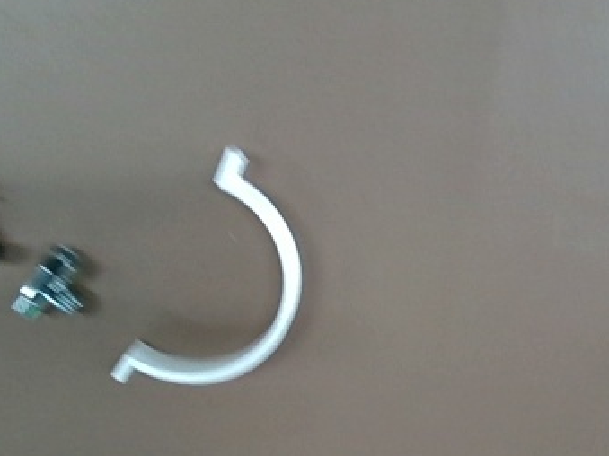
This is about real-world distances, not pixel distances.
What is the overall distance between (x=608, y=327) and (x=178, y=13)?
37.9 cm

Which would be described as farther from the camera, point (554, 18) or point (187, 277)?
point (187, 277)

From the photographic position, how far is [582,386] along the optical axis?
508 millimetres

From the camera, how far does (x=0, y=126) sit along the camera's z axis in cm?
52.9

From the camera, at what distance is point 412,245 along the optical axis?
50.6cm

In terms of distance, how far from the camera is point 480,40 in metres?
0.47

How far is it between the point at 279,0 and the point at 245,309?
0.719 feet

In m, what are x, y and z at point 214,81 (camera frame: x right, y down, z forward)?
(-0.060, -0.099, 0.503)

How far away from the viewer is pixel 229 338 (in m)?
0.54

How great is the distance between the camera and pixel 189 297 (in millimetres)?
535

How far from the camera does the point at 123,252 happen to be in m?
0.54

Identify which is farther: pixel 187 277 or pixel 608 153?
pixel 187 277

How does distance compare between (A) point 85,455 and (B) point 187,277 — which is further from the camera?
(A) point 85,455

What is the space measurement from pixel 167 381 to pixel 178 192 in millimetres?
148

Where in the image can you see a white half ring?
(290, 282)

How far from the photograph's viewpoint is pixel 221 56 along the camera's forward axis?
0.50 metres

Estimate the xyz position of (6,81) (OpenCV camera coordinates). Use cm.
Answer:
(-20.3, -9.9, 52.2)

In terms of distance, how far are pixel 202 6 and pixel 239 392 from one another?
28.1 cm
